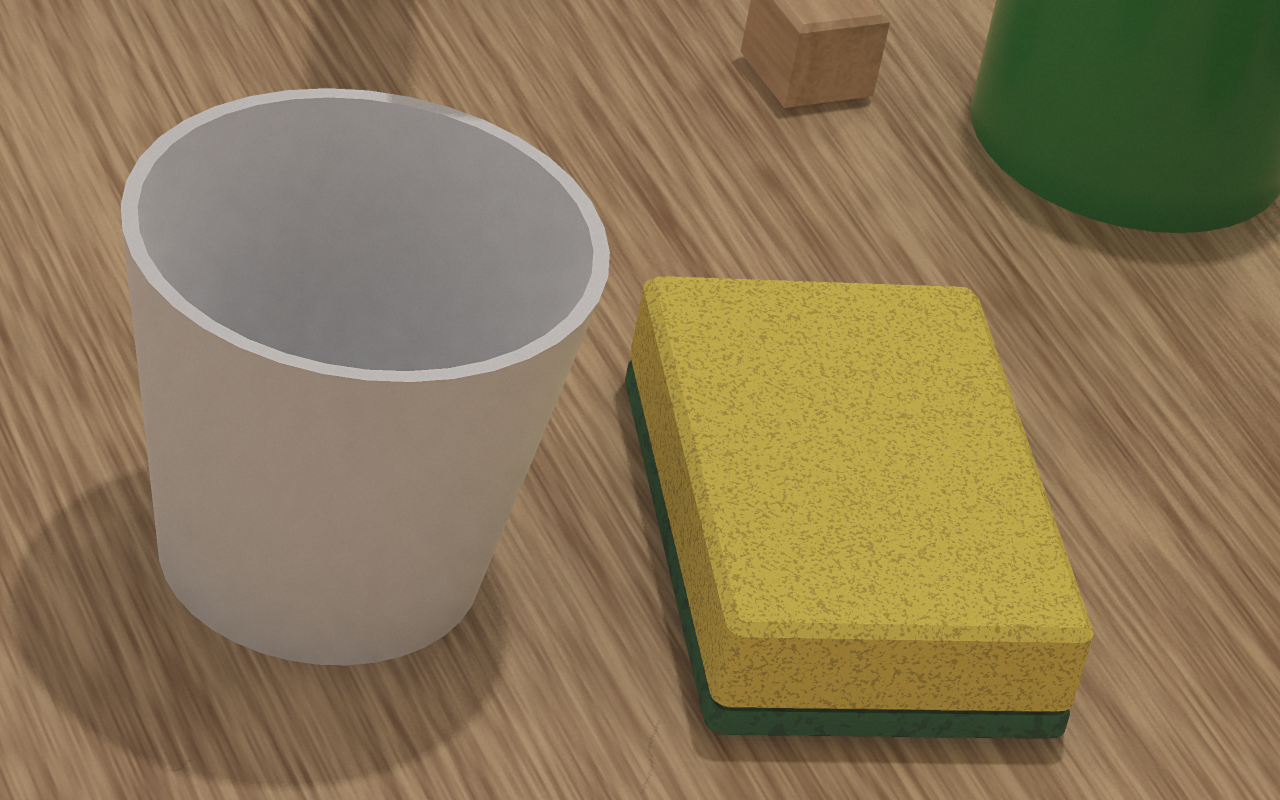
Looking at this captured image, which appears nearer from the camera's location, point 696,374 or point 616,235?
point 696,374

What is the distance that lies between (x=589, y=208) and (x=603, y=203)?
13.8cm

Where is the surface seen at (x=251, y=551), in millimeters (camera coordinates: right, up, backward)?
(-70, -27, -763)

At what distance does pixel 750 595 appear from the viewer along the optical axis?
77.5 centimetres

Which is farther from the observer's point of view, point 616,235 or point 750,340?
point 616,235

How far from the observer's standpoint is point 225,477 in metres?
0.753

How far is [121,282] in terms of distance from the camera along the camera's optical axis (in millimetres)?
865

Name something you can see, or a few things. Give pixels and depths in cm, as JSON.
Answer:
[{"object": "cup", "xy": [360, 276], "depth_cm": 80.9}, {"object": "sponge", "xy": [852, 512], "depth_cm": 79.9}]

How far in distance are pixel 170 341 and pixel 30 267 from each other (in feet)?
0.432

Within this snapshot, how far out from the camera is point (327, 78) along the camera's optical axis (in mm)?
935

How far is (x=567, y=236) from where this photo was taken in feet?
2.554

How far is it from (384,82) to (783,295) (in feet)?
0.431

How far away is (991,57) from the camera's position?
0.947 m

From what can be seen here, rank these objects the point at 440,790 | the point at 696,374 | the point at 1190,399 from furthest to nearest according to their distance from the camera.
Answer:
the point at 1190,399, the point at 696,374, the point at 440,790

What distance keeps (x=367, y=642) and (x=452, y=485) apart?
1.71 inches

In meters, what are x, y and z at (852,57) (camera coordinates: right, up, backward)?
(0.048, 0.077, -0.950)

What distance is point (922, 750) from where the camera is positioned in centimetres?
79.0

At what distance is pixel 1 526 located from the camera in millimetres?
799
